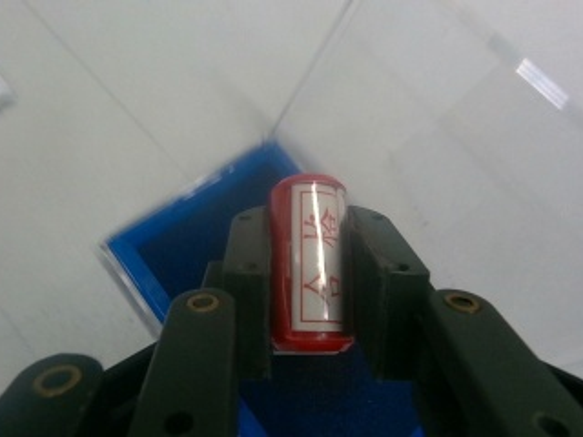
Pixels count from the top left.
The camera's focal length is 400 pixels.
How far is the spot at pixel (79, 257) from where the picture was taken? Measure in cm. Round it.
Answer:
16 cm
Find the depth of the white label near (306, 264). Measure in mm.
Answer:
89 mm
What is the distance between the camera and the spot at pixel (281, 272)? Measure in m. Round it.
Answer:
0.09 m
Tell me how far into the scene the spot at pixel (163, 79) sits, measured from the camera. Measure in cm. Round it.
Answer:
20 cm
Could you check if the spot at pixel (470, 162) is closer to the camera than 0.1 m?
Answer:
no
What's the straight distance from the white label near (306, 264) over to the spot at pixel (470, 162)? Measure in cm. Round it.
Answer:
16 cm
